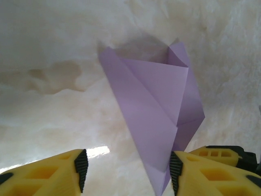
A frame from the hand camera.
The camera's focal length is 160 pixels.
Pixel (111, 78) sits 16 cm from the camera.
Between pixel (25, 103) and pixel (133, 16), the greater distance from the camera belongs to pixel (133, 16).
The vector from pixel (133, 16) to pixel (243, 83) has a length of 31 cm.
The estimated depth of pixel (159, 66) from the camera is 14 cm.
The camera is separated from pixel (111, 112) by 17 cm.
